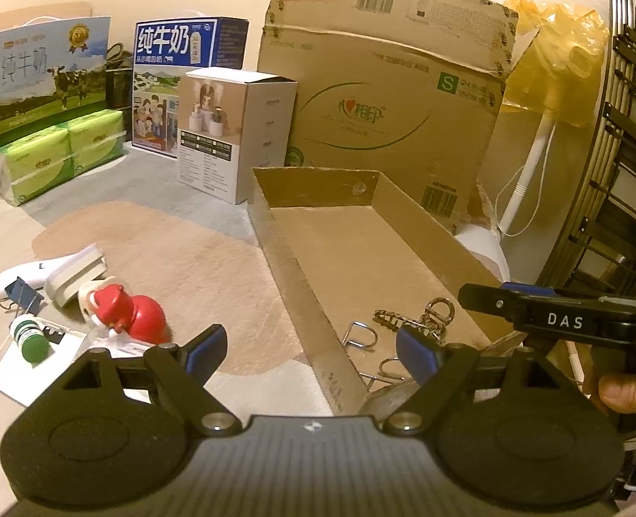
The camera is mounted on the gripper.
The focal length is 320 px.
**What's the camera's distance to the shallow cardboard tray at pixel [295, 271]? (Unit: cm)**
27.1 centimetres

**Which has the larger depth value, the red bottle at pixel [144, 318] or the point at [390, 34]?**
the point at [390, 34]

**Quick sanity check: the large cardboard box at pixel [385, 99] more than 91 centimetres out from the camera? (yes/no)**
no

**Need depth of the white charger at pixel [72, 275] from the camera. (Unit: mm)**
218 millimetres

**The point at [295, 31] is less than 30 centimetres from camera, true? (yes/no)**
no

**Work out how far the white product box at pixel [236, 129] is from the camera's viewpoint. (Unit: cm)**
39.3 centimetres

